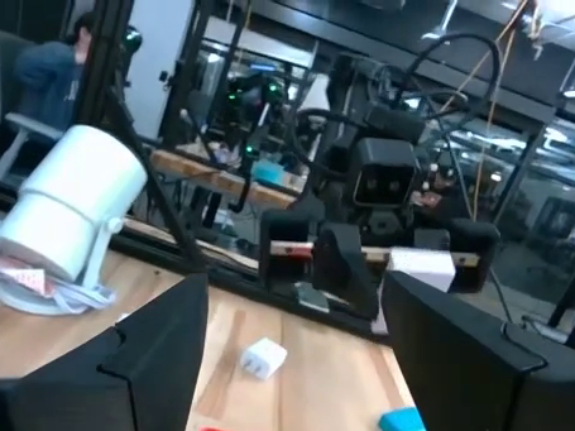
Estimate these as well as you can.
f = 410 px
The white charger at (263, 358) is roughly 40 mm across.
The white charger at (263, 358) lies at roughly 468 mm from the camera.
